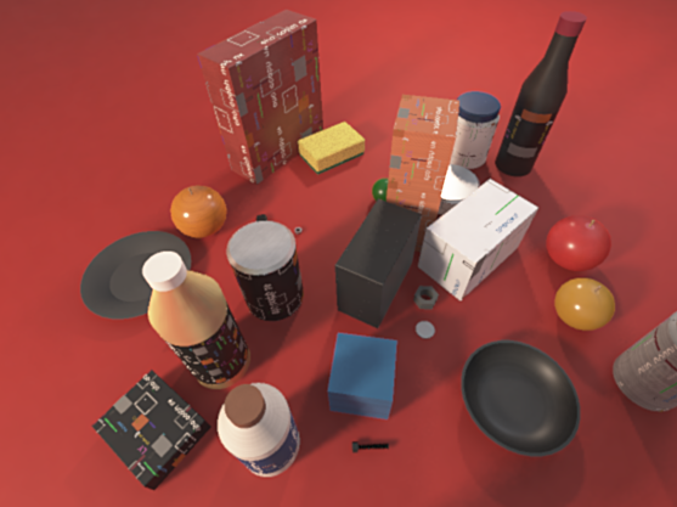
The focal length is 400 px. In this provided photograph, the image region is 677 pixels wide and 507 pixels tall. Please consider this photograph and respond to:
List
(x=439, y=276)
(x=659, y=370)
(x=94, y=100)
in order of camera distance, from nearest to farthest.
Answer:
1. (x=659, y=370)
2. (x=439, y=276)
3. (x=94, y=100)

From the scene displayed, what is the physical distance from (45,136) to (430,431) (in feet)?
2.69

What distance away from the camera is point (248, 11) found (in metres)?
1.06

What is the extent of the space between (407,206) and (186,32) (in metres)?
0.84

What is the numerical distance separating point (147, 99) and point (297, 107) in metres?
0.38

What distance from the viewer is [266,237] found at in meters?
0.44

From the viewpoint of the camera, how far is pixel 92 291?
518mm

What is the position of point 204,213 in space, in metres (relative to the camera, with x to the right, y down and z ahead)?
(-0.179, -0.054, 0.537)

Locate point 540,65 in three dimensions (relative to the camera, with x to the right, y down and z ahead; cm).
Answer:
(26.8, -25.1, 52.9)

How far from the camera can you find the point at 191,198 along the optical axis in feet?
1.76

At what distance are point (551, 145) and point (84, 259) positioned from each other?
2.502ft

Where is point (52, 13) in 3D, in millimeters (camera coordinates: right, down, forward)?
(-772, -647, 1077)

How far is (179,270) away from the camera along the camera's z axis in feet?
1.04

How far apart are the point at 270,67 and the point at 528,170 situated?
426 mm

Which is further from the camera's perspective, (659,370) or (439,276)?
(439,276)

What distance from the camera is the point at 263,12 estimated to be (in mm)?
1052

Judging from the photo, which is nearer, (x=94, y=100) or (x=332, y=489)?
(x=332, y=489)

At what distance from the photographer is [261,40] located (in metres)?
0.53

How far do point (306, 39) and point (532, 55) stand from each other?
58.4 cm

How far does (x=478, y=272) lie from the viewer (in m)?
0.48

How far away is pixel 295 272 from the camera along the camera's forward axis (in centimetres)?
45.5

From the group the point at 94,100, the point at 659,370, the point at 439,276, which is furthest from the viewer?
the point at 94,100

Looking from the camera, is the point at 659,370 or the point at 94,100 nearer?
the point at 659,370
